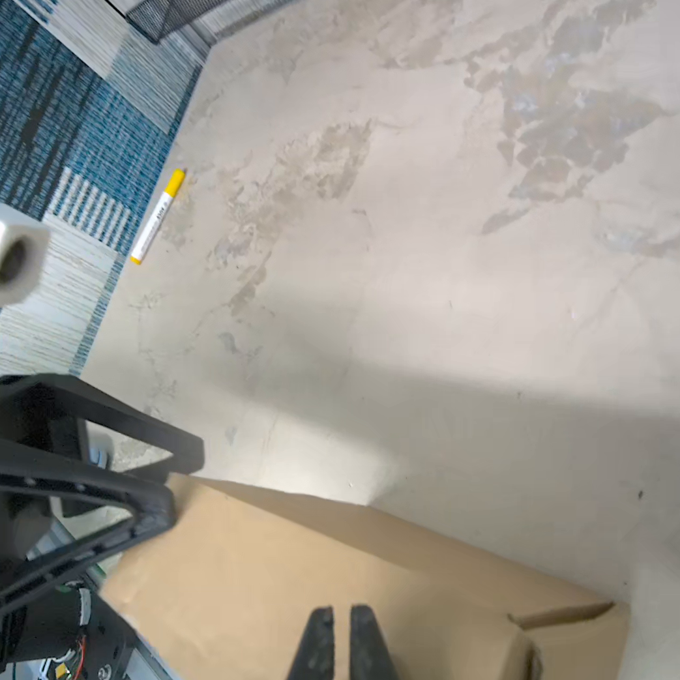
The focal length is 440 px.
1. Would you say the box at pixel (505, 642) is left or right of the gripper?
right
